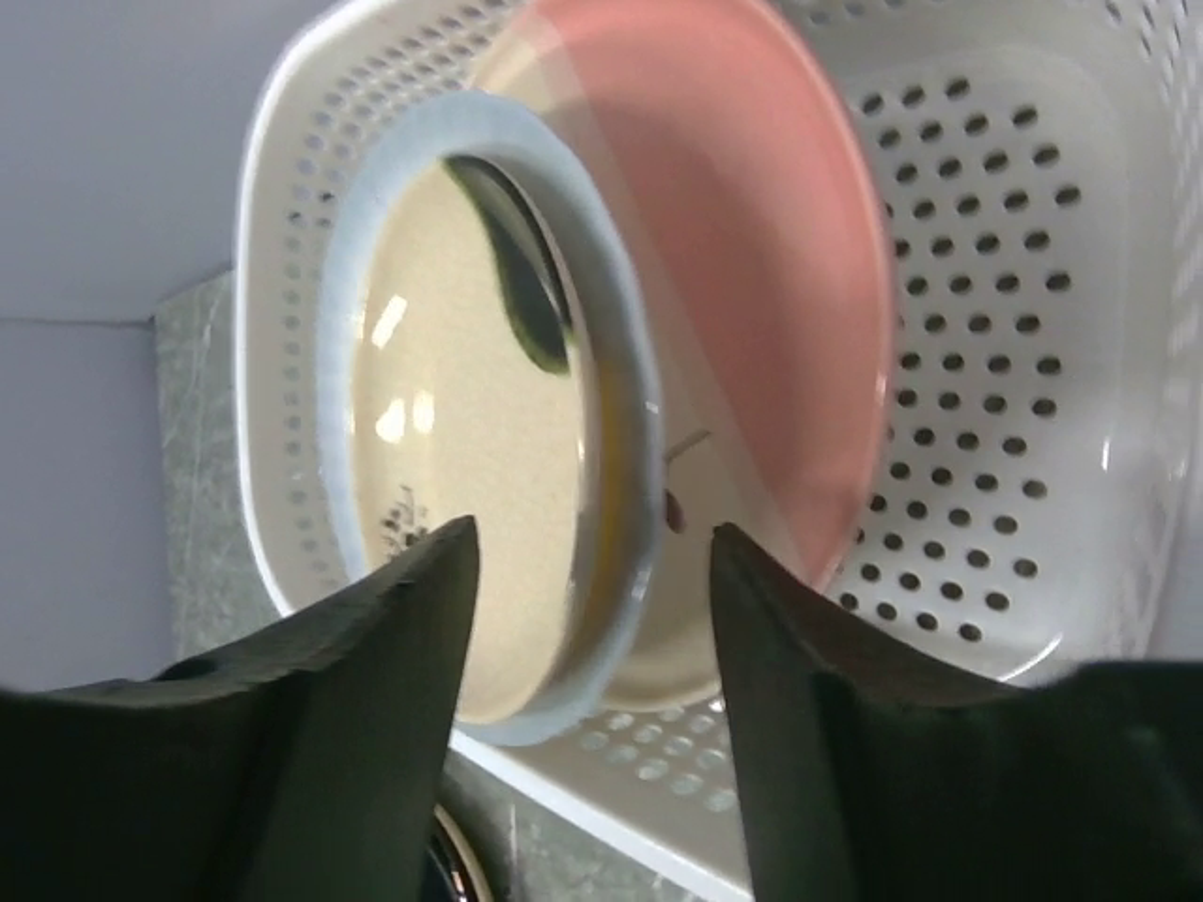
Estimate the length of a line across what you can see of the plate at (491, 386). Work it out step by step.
Actual span: about 17.2 cm
Edges: (473, 92), (506, 743)
Apparent span = sqrt((506 - 473)^2 + (743 - 92)^2) = 652 px
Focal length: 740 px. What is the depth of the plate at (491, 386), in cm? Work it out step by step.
Distance = focal length * actual span / apparent span = 740 * 17.2 / 652 = 19.5 cm
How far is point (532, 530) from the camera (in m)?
0.19
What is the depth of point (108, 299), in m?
0.64
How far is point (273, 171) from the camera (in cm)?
31.4
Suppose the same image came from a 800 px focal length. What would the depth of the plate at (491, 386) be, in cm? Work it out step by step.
Distance = focal length * actual span / apparent span = 800 * 17.2 / 652 = 21.1 cm
